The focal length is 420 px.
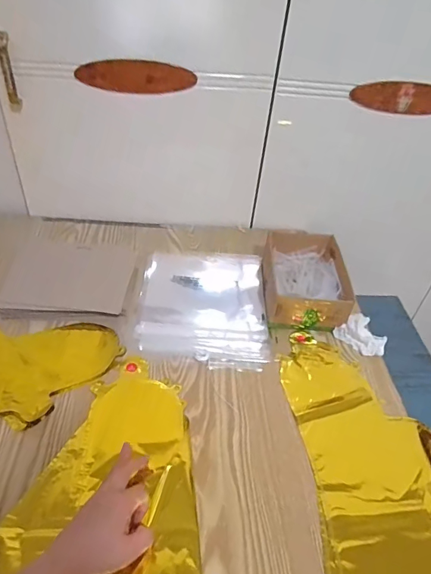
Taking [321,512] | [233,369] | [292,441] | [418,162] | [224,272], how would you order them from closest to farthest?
[321,512], [292,441], [233,369], [224,272], [418,162]

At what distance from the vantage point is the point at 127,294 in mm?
702

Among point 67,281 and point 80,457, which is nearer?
point 80,457

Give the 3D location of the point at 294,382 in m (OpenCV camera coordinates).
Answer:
(0.114, 0.138, 0.606)

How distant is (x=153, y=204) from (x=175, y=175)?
0.290ft

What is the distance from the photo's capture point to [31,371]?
58.0cm

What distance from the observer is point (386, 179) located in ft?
3.123

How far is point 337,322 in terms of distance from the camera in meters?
0.684

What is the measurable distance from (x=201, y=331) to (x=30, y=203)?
475 millimetres

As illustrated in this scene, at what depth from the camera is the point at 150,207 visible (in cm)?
106.7

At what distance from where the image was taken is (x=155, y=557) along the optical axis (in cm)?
41.5

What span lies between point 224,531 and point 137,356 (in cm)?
26.4

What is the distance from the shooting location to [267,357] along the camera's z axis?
0.642 meters

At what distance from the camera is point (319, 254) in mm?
786

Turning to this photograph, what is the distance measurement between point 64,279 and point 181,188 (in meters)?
0.466

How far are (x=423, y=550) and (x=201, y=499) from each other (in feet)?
0.809

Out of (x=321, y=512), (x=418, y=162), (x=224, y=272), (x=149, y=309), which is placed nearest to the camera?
(x=321, y=512)

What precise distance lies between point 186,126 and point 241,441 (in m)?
0.742

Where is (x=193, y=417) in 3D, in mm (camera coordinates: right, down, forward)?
(-30, 173, 550)

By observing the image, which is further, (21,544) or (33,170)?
(33,170)

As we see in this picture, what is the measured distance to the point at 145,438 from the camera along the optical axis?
523 mm

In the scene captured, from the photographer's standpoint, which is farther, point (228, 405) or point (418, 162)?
point (418, 162)

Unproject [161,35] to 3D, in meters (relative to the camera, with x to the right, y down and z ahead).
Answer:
(-0.114, -0.530, 0.926)
